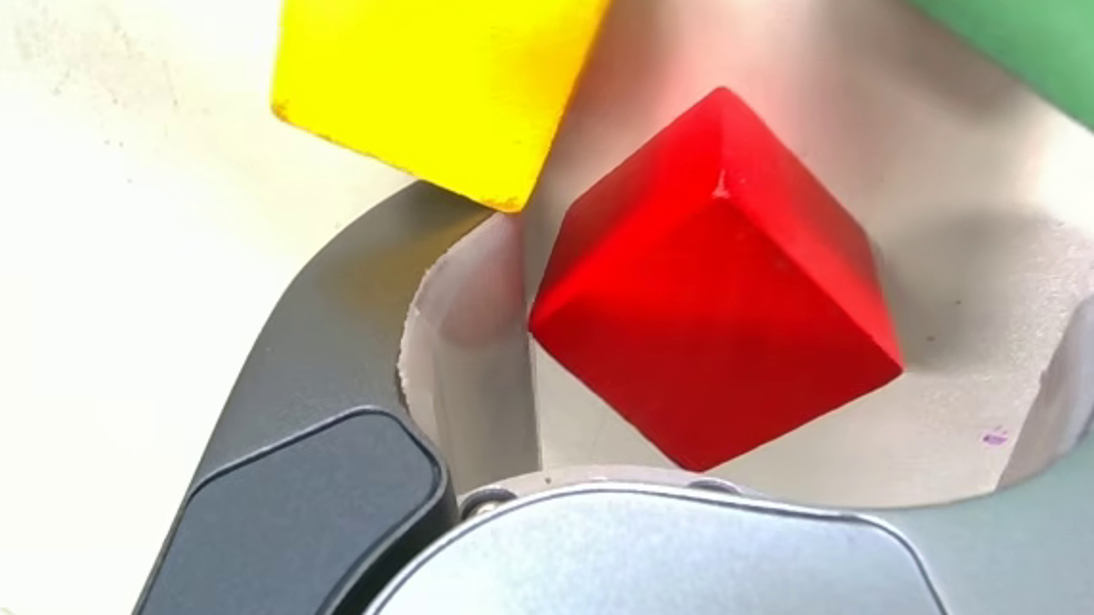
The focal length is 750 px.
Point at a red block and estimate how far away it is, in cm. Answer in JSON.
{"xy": [709, 296], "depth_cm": 10.7}
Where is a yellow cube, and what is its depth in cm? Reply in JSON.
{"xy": [447, 0], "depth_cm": 9.3}
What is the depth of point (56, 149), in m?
0.175
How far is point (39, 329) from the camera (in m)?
0.214
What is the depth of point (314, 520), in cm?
6.5
